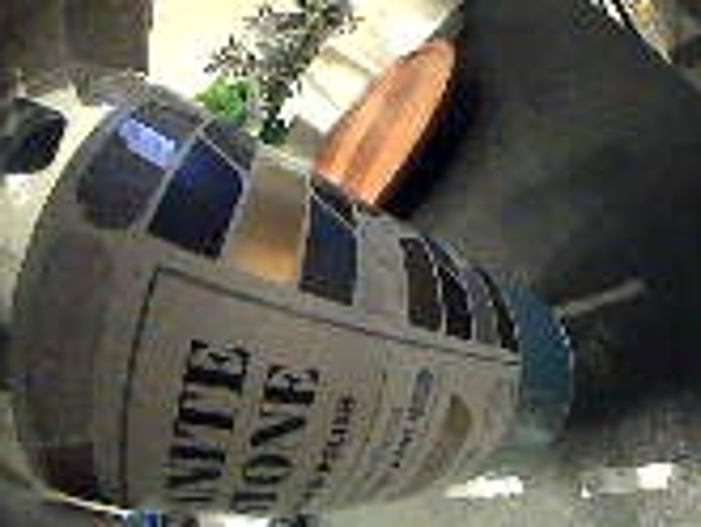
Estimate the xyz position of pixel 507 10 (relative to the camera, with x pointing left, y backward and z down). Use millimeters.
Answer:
(-161, -289, -312)

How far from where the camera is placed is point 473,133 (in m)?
0.239

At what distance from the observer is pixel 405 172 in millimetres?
231

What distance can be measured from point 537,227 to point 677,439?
126mm

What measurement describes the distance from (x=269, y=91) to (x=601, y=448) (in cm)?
53.4

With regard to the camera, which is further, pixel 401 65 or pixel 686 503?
pixel 401 65

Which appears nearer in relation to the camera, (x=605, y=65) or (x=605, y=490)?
(x=605, y=490)

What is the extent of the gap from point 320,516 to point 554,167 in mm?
320

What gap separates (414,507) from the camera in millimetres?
159

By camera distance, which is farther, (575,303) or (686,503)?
(575,303)

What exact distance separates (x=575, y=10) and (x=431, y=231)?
250 mm

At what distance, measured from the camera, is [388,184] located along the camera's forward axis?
0.232 metres

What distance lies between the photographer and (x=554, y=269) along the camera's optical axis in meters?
0.135

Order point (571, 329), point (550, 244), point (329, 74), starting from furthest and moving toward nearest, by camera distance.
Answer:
point (329, 74) → point (550, 244) → point (571, 329)

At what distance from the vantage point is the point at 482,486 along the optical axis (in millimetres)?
128

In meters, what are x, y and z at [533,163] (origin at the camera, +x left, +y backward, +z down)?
(-0.110, -0.172, -0.065)

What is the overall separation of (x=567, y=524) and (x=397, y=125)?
0.310 metres

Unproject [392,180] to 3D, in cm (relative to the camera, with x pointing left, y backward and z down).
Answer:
(-2.9, -23.0, -6.0)

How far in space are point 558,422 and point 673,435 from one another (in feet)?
0.156

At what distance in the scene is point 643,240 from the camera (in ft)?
0.324

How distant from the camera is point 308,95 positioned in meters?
0.472

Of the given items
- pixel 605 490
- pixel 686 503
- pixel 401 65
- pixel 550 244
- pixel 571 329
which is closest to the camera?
pixel 686 503

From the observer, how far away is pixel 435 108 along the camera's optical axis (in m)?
0.216
